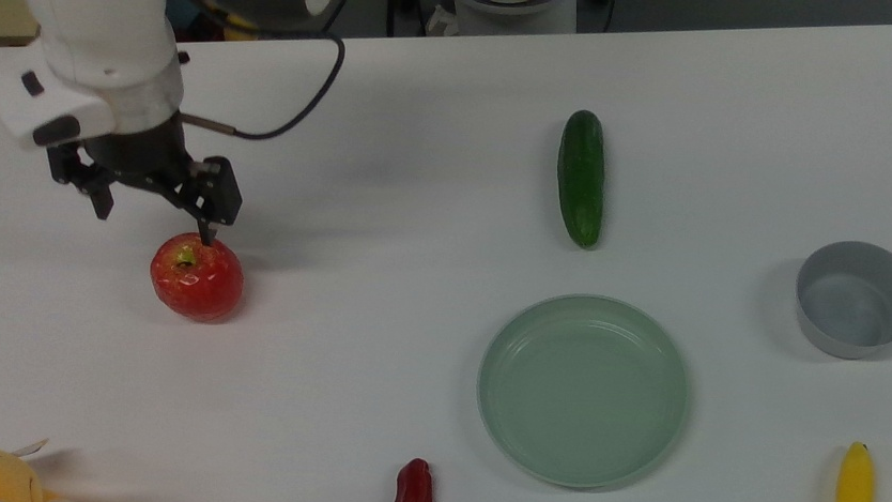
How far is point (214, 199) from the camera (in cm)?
80.3
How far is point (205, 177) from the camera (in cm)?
78.4
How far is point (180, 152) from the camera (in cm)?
76.9
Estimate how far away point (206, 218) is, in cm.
82.9
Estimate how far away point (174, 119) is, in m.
0.743
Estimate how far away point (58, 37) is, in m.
0.626
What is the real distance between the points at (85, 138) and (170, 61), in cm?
10.6
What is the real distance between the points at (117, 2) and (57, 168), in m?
0.250
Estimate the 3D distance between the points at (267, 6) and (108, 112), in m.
0.138
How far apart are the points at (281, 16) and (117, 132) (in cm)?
16.0
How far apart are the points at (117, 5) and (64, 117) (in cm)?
10.4
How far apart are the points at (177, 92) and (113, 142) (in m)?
0.063
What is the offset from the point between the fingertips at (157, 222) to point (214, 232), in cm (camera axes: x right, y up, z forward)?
5.5, -1.1, -1.0
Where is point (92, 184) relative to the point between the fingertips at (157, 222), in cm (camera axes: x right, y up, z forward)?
-3.1, 2.2, -5.5
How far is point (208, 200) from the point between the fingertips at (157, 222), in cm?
6.9
